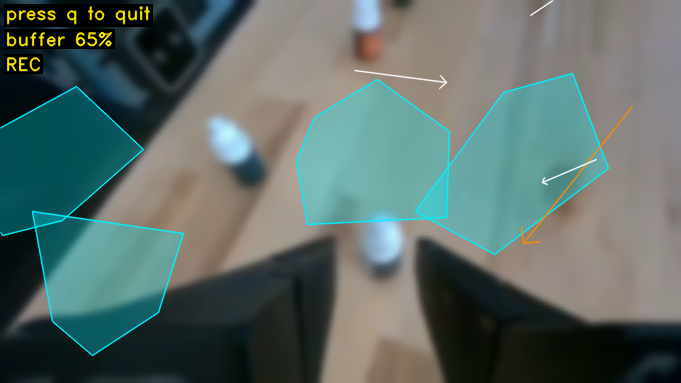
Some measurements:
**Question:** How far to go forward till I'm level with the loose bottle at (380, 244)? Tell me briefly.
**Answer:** The loose bottle at (380, 244): 2.7 cm.

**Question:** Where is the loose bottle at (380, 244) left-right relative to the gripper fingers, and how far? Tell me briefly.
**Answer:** Probably 0.3 cm right.

